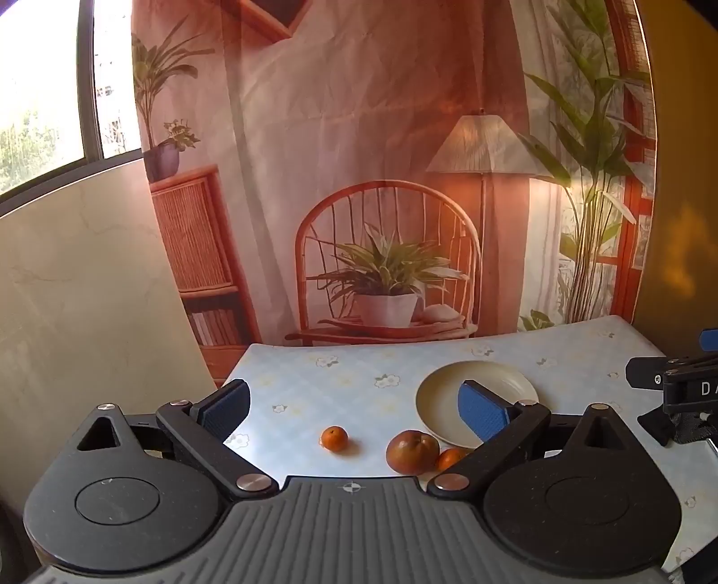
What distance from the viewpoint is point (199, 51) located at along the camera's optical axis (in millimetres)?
501

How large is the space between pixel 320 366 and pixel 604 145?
793mm

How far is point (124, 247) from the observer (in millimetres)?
798

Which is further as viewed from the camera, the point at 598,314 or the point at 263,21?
the point at 598,314

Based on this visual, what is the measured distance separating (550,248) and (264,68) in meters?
0.720

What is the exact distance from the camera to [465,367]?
0.558 m

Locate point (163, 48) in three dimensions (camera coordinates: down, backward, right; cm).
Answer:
(-55.9, -48.9, -41.1)

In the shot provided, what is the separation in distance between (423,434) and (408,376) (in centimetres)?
18.8

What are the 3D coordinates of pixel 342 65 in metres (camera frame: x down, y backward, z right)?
(-0.447, -0.521, -0.015)

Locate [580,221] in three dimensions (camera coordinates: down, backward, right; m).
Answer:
(-0.186, -0.620, 0.525)

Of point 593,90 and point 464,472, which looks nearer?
point 464,472

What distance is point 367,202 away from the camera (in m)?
0.653

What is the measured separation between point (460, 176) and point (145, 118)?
702 millimetres

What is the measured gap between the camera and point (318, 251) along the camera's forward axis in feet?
2.345

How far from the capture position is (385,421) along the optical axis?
0.506 metres

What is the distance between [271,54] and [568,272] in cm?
81.1

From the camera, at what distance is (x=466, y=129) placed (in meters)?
0.560

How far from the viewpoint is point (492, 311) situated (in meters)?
0.756

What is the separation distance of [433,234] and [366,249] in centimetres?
14.3

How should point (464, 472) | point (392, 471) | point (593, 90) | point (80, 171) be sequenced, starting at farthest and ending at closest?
point (80, 171) > point (593, 90) > point (392, 471) > point (464, 472)

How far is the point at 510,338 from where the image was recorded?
0.648 m

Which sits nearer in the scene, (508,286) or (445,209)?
(445,209)

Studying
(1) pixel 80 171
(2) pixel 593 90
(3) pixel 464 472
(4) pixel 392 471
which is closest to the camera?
(3) pixel 464 472
